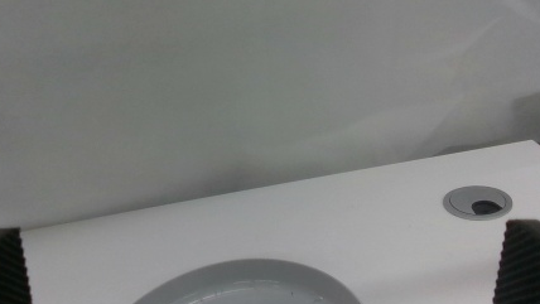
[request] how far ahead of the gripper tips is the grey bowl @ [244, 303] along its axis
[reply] 25.0 cm
